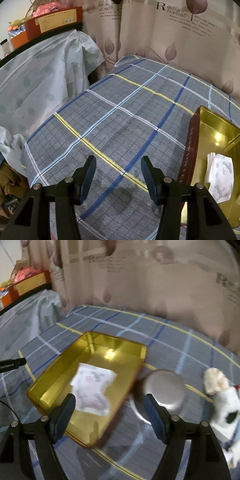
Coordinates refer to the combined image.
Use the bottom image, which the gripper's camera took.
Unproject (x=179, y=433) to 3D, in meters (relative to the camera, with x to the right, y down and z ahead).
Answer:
(0.040, 0.046, 0.055)

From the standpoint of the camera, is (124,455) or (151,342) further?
(151,342)

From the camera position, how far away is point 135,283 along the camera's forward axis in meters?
0.38

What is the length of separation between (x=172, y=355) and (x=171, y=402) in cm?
17.0

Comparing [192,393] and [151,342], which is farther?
[151,342]

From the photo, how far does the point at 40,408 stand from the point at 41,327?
0.78 m

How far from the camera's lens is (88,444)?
154 mm

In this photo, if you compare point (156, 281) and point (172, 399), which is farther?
point (156, 281)

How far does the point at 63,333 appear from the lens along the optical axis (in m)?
0.39

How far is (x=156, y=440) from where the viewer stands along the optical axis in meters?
0.16

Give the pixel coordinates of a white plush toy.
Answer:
(230, 406)

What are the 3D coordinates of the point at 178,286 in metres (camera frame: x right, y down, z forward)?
(0.214, -0.258, 0.301)

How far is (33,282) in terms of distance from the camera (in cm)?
50.2

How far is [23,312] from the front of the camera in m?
0.54

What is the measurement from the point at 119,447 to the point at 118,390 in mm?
117

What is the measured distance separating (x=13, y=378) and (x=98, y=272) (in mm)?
581

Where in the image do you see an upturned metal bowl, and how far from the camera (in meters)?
(164, 388), 0.190 meters

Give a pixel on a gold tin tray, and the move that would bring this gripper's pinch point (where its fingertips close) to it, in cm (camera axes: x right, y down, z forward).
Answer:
(55,386), offset (-14.3, 1.9, 10.6)

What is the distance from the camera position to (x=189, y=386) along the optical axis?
9.18 inches

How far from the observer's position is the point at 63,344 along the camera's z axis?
1.137ft
